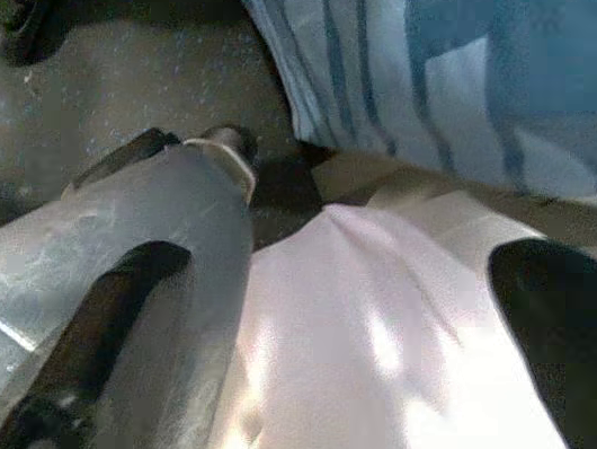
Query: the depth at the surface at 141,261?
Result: I'd say 8 centimeters.
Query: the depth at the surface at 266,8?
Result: I'd say 38 centimeters.
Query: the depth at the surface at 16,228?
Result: I'd say 11 centimeters.
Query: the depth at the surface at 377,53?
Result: I'd say 26 centimeters.
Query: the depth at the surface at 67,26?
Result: I'd say 54 centimeters.
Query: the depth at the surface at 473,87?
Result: I'd say 21 centimeters.
